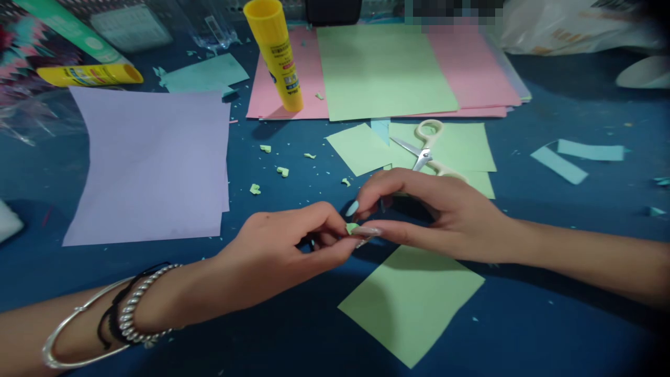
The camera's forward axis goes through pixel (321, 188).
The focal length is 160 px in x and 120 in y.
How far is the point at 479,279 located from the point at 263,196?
0.216 m

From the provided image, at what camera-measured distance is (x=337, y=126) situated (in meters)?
0.193

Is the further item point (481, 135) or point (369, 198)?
point (481, 135)

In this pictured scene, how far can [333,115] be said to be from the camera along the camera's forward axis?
19.2 centimetres

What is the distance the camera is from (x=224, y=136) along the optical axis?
192 mm

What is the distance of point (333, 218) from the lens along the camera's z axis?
0.357ft

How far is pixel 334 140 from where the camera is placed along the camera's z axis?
0.612 feet

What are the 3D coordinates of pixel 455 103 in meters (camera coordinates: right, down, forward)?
(0.155, -0.130, 0.189)

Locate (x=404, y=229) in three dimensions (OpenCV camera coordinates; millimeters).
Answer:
(51, 33, 99)

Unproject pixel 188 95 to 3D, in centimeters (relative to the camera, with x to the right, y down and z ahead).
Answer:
(-17.1, -15.8, 21.1)

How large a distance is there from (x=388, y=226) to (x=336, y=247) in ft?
0.127

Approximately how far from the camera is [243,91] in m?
0.213

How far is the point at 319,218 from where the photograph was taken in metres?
0.104

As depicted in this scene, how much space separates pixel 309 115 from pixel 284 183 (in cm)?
11.3

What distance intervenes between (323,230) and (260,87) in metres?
0.243

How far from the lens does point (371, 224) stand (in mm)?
105

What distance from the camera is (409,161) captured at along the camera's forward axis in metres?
0.175

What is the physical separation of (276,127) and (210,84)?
0.130 m

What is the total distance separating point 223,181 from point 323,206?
0.127 meters
